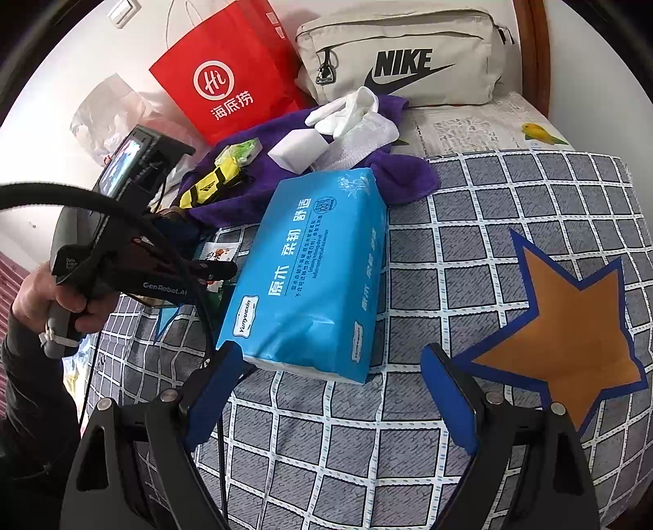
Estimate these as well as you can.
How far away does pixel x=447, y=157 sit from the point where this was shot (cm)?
approximately 21.8 centimeters
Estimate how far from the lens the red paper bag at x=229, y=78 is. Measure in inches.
approximately 11.7 inches
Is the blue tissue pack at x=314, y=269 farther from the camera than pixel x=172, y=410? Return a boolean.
true
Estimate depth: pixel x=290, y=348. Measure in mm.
approximately 128 millimeters
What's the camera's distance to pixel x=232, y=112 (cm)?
approximately 36.3 centimeters
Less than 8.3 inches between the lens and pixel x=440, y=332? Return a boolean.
true
